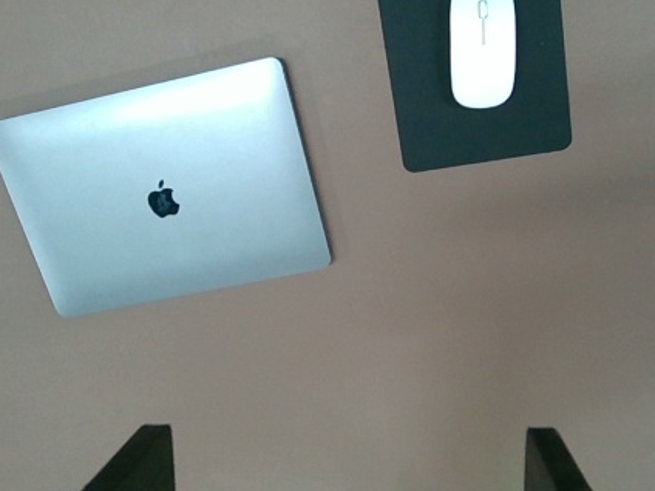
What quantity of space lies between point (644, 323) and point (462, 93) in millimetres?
315

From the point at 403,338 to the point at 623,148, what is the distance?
0.296m

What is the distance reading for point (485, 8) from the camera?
511mm

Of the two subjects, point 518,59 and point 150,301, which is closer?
point 518,59

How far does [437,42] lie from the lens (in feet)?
1.790

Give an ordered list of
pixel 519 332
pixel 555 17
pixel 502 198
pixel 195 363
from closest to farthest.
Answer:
pixel 555 17 → pixel 502 198 → pixel 519 332 → pixel 195 363

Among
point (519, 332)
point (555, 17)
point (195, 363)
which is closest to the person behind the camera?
point (555, 17)

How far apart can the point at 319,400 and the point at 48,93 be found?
1.385 ft

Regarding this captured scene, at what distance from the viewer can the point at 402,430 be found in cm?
67.8

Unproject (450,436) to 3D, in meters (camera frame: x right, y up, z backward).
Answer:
(0.140, -0.217, -0.673)

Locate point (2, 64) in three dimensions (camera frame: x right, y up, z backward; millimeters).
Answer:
(-313, 176, -605)

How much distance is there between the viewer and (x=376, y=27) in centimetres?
54.9

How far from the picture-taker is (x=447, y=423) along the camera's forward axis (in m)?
0.669

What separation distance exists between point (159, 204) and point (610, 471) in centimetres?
58.1

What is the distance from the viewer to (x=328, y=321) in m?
0.647

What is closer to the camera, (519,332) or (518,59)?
(518,59)

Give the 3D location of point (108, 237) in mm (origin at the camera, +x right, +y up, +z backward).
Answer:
(-223, 9, -640)

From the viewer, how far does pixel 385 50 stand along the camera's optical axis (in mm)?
555

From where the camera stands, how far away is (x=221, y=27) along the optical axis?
1.862 ft

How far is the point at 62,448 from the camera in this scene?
2.424ft

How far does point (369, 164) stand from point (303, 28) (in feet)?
0.466

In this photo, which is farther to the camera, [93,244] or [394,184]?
[93,244]

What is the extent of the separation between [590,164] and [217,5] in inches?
15.25
